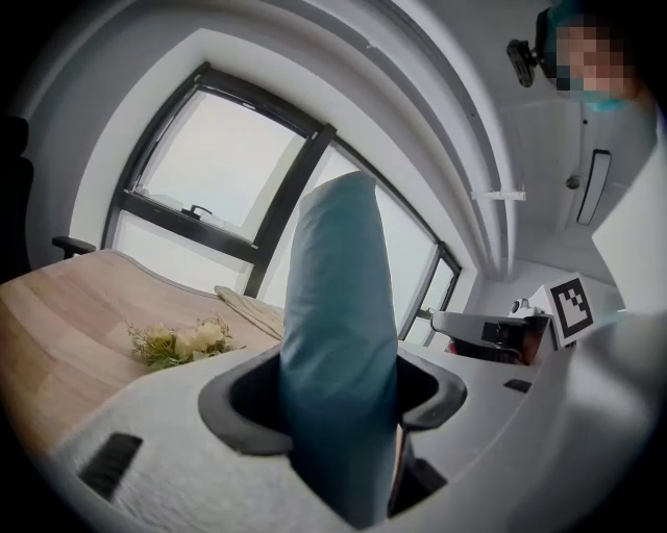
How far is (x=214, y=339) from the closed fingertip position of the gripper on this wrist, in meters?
0.266

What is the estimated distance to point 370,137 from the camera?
775 millimetres

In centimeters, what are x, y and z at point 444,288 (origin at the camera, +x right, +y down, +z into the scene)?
(169.1, 36.6, 209.3)

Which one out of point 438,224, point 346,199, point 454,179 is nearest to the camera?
point 346,199

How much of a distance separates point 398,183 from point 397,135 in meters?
0.419

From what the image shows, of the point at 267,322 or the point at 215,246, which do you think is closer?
the point at 267,322

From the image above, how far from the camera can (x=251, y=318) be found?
46.9cm

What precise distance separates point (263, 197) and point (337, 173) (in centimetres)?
52.8

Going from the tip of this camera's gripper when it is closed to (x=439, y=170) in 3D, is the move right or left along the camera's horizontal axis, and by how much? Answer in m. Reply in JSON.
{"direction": "right", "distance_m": 0.807}

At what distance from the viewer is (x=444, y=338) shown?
202.4 centimetres

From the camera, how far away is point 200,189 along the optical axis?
0.651 metres

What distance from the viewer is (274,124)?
2.360ft

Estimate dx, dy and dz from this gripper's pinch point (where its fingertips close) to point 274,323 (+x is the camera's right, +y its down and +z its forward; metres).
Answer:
(-0.207, 0.144, 0.383)

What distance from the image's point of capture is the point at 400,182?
3.521ft

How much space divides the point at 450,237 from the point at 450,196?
53.0 centimetres

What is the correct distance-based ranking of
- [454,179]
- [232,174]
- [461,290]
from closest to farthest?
[232,174]
[454,179]
[461,290]

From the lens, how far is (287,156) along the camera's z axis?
0.814 metres

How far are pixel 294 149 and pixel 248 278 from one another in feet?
2.675

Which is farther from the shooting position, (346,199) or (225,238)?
(225,238)

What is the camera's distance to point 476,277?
1942 millimetres

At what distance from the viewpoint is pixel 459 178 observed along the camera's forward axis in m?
0.947

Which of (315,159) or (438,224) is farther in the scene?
(438,224)

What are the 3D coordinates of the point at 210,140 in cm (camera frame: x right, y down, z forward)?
(-68.5, -69.6, 59.3)

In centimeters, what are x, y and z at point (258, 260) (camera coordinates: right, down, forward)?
(-40.0, -2.3, 79.6)

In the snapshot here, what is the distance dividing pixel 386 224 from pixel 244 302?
1.195m

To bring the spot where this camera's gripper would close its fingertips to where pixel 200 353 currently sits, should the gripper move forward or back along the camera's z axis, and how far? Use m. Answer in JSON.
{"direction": "forward", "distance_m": 0.089}

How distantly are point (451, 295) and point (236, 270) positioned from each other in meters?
2.804
